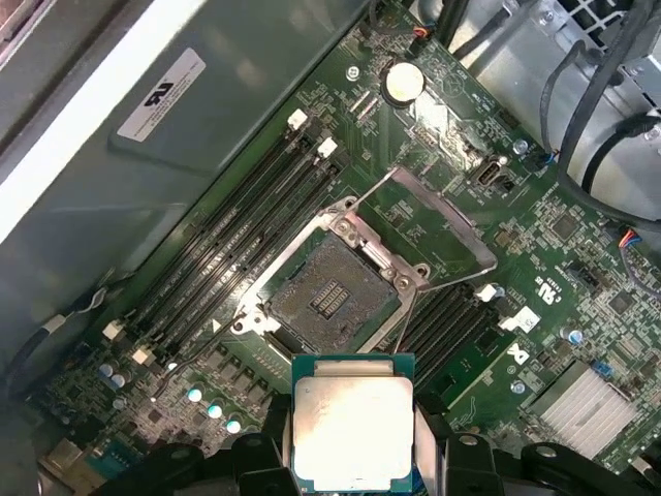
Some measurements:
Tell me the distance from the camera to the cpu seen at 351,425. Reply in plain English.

About 14.7 centimeters.

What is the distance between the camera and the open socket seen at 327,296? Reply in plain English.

23.3 centimeters from the camera.

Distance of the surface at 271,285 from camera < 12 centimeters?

no

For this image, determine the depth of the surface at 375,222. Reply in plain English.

Its depth is about 23.2 centimeters.

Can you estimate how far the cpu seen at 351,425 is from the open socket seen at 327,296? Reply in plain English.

I'd say 9.5 centimeters.

